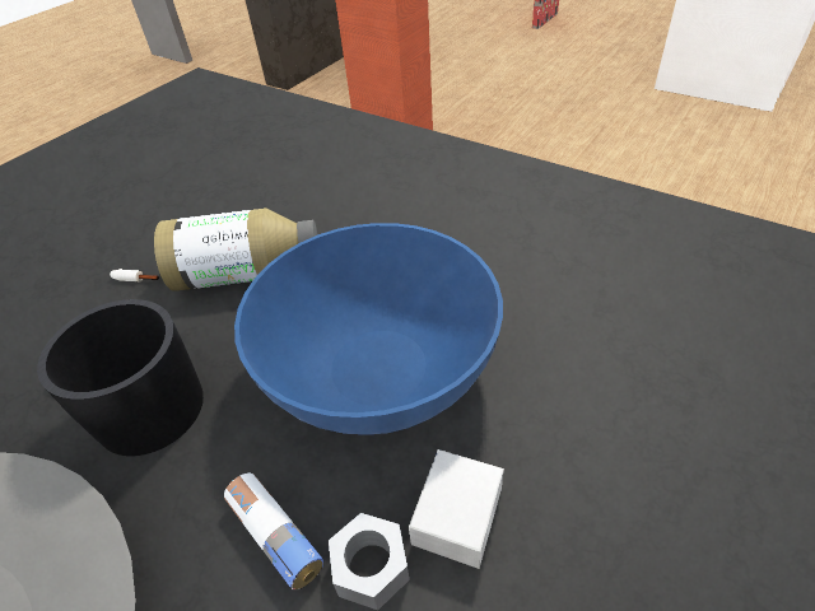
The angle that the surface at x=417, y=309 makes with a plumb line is 51°.
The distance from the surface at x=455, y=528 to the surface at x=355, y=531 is 53 millimeters.
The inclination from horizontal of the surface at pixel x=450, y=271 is 69°.
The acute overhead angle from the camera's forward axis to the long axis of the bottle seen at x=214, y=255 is 87°.
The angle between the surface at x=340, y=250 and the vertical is 16°.
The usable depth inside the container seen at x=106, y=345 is 62 millimeters.
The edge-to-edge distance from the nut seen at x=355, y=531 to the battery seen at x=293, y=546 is 5 millimeters.
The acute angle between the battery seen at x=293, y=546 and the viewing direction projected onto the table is 39°.
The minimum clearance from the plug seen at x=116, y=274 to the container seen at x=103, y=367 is 99 millimeters.
